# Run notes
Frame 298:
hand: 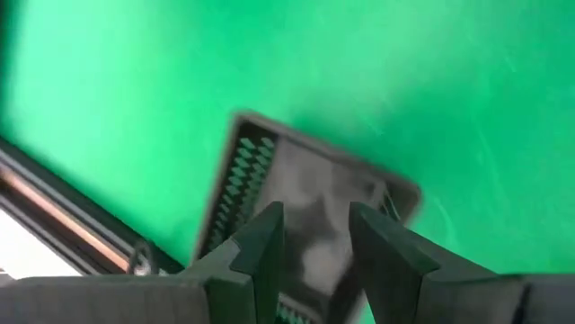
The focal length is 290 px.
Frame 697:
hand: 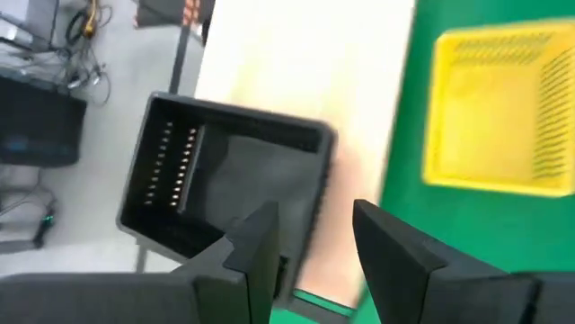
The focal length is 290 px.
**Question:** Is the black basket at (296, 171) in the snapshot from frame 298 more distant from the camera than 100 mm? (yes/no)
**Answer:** yes

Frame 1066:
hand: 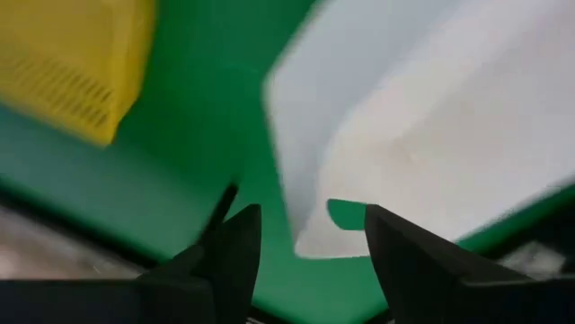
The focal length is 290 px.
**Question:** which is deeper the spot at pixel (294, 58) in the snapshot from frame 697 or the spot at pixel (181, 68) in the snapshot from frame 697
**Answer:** the spot at pixel (181, 68) in the snapshot from frame 697

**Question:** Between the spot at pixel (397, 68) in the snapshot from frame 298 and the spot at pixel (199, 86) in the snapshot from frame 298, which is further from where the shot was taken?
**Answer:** the spot at pixel (199, 86) in the snapshot from frame 298

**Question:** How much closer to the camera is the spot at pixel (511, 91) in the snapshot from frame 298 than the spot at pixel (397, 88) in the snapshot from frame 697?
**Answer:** 57 mm

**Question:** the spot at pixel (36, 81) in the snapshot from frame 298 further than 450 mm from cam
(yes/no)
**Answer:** no

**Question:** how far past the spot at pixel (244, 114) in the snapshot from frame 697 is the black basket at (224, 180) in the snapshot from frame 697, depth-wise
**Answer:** 72 mm

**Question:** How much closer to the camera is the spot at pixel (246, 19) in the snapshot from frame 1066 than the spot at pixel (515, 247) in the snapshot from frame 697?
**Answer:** 79 mm

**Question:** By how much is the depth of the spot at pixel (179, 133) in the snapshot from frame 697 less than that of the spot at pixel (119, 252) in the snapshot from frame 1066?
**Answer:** 145 mm

